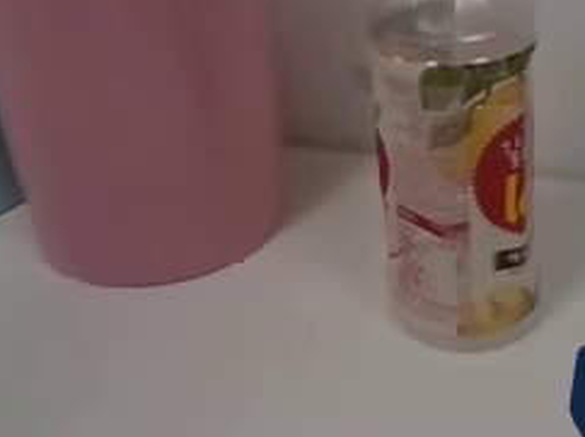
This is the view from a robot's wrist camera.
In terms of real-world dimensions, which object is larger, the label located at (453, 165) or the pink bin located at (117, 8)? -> The pink bin
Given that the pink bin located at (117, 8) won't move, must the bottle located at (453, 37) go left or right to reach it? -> Left
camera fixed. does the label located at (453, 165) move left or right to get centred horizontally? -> Left
